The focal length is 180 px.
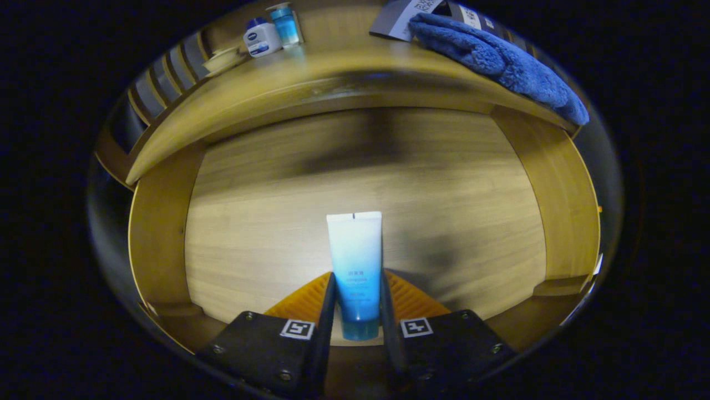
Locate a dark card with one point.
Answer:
(396, 19)

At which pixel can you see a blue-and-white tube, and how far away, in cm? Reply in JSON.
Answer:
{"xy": [355, 261], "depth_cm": 12.4}

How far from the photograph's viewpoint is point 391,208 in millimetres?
175

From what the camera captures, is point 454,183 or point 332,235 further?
point 454,183

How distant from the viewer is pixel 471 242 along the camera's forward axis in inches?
6.06

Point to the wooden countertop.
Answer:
[333, 67]

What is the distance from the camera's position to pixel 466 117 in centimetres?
21.7

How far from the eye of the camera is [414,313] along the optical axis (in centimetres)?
8.0

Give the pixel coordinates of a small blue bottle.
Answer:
(285, 24)

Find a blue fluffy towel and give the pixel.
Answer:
(498, 58)

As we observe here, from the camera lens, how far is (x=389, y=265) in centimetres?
15.3

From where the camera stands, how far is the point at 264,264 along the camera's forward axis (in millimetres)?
160

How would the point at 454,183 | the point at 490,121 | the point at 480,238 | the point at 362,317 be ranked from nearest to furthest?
the point at 362,317 < the point at 480,238 < the point at 454,183 < the point at 490,121

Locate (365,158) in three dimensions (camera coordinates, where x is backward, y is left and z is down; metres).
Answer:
(-0.198, -0.006, -0.063)

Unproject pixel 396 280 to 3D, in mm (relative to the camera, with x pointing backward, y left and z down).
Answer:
(-123, -27, 62)

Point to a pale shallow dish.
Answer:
(223, 58)

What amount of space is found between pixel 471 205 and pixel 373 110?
0.639ft

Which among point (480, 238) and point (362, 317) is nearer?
point (362, 317)

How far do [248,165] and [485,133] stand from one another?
35.1 cm

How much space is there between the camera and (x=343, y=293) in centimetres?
12.2

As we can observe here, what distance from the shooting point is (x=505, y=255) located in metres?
0.143

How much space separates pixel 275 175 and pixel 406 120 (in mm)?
190

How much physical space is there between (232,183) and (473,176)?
308mm
